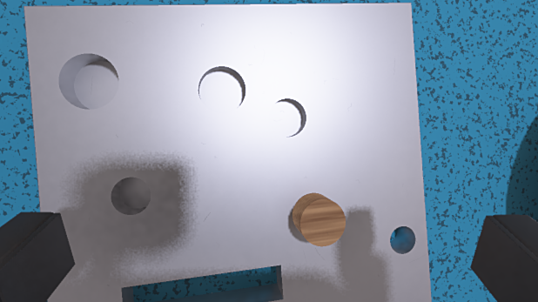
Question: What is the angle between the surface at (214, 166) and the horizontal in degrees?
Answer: 0

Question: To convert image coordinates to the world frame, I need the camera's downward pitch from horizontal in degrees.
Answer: 80

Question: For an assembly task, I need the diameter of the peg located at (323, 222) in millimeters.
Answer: 19

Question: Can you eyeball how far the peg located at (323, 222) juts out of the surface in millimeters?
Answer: 14

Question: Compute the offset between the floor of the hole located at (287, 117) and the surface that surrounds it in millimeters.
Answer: 6

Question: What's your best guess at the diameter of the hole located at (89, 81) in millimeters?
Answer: 23

